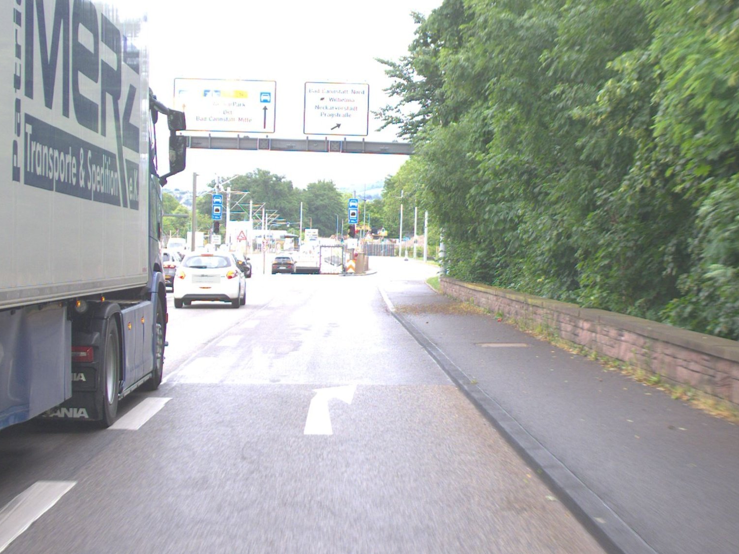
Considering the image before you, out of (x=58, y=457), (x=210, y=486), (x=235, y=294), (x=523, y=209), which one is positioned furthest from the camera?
(x=235, y=294)

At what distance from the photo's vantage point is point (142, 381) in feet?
48.9

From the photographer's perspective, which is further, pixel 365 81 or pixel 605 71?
pixel 365 81

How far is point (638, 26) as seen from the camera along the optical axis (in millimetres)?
23803

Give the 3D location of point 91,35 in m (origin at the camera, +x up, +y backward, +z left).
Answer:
(1.70, -11.86, 1.98)

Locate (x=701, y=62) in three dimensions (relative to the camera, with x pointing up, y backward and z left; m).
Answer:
(2.22, -17.39, -3.45)

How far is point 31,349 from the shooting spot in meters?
10.2

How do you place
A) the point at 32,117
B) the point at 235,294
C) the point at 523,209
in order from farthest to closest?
the point at 235,294 → the point at 523,209 → the point at 32,117

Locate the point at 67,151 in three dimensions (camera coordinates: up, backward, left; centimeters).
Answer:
(82, -1097, 199)

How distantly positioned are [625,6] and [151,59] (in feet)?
36.2

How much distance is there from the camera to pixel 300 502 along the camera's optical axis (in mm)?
10008

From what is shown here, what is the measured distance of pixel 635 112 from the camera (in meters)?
20.8

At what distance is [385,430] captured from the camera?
13.9 meters

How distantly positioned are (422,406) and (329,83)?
168 feet

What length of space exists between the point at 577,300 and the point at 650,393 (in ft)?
37.1

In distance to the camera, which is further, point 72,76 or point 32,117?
point 72,76

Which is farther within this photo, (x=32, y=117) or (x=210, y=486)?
(x=210, y=486)

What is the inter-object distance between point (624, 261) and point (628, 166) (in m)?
1.43

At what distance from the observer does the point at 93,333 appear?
1288 centimetres

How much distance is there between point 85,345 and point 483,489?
3.65 m

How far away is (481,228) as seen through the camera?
153 feet

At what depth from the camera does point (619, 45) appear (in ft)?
81.4

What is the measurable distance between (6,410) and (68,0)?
9.12ft
